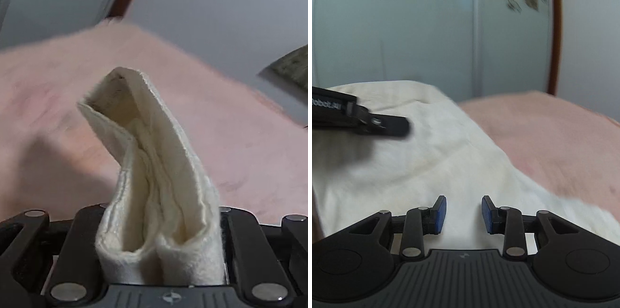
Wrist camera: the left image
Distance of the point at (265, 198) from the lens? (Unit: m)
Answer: Depth: 0.474 metres.
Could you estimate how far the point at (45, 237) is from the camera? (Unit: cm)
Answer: It's roughly 9.2 centimetres from the lens.
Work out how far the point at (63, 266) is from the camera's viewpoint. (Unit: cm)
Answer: Depth: 7.4 centimetres.
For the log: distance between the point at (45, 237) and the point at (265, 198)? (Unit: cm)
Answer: Approximately 42.9 centimetres.
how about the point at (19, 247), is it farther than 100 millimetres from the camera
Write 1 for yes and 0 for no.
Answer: 0
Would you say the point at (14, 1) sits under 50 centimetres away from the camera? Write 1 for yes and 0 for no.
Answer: 0
